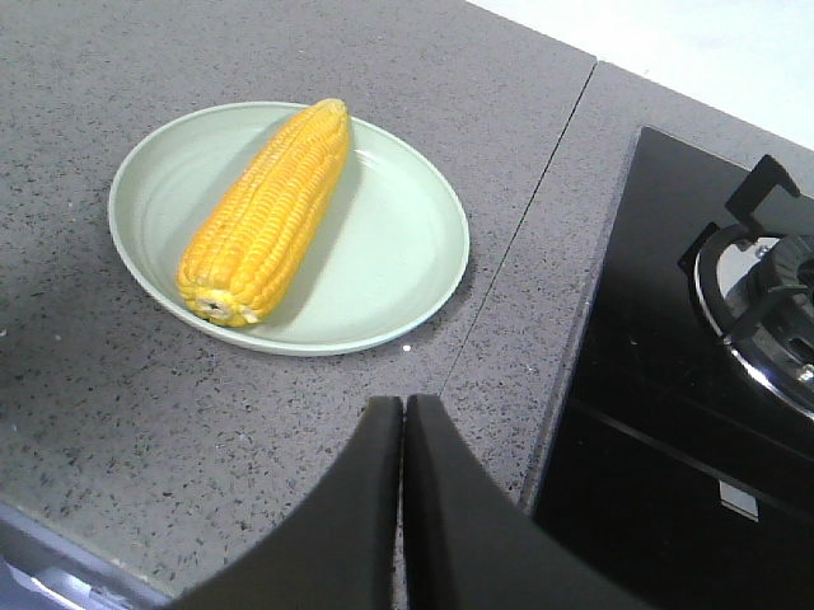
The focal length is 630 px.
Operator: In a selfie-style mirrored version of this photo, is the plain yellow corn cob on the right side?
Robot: Yes.
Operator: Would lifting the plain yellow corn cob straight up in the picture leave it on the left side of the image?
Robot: Yes.
